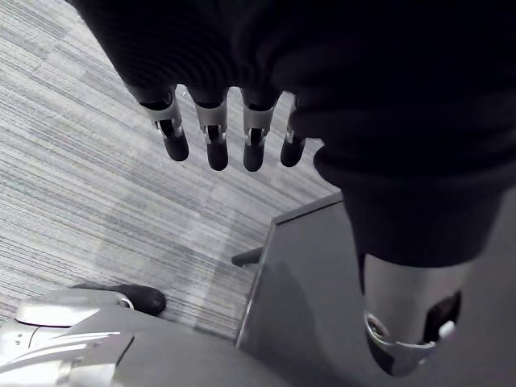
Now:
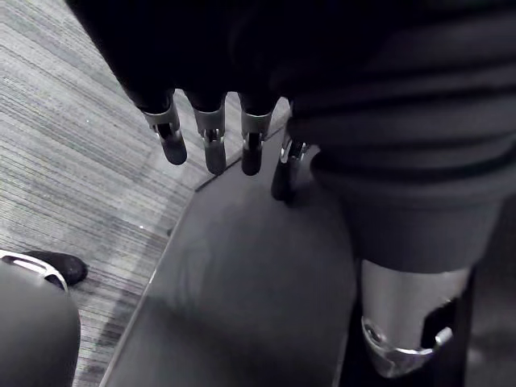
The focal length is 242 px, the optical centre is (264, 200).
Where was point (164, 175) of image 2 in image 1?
[226, 206]
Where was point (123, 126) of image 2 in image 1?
[189, 165]
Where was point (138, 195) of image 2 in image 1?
[205, 227]
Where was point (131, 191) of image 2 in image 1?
[199, 223]
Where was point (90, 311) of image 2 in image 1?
hidden
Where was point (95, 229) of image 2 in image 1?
[172, 260]
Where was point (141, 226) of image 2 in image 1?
[209, 255]
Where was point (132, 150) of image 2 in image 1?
[198, 186]
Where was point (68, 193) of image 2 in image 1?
[148, 230]
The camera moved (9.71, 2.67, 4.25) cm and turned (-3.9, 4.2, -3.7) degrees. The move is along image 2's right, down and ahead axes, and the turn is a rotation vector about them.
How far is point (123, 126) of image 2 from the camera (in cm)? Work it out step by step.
Same point in image 1: (189, 165)
Lens distortion: small
Without the rotation = (189, 165) rotated by (3.9, -4.2, 3.7) degrees = (171, 141)
Parallax in x = 171 − 123 = 48 px
Pixels from centre = 171 − 264 = -93 px
Depth = (focal length × move right − pixels from centre × move ahead) ÷ parallax = (242 × 9.71 − (-93) × 4.25) ÷ 48 = (2349.82 − (-395.25)) ÷ 48 = 2745.07 ÷ 48 = 57.2 cm
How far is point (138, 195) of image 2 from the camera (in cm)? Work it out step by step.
Same point in image 1: (205, 227)
Lens distortion: small
Without the rotation = (205, 227) rotated by (3.9, -4.2, 3.7) degrees = (185, 206)
Parallax in x = 185 − 138 = 47 px
Pixels from centre = 185 − 264 = -79 px
Depth = (focal length × move right − pixels from centre × move ahead) ÷ parallax = (242 × 9.71 − (-79) × 4.25) ÷ 47 = (2349.82 − (-335.75)) ÷ 47 = 2685.57 ÷ 47 = 57.1 cm
